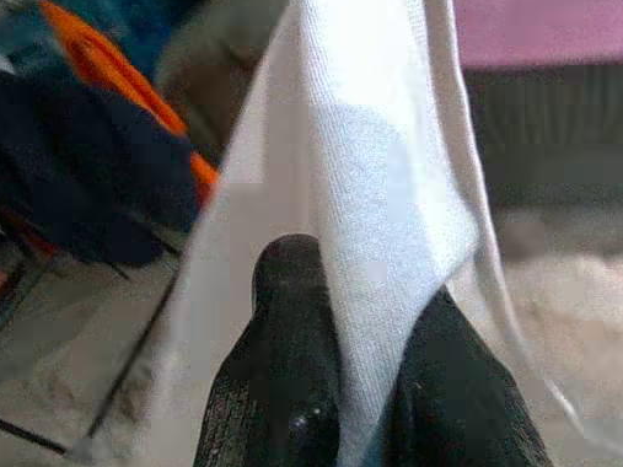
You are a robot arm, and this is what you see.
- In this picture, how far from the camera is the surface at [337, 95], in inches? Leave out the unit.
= 2.9
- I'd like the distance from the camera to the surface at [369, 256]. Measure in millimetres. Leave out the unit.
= 64
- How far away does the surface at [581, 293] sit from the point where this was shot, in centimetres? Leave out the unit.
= 89.0
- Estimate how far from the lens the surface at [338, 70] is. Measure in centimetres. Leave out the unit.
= 7.7
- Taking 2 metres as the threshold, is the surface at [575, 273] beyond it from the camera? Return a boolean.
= false
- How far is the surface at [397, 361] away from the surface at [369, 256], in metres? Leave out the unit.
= 0.014
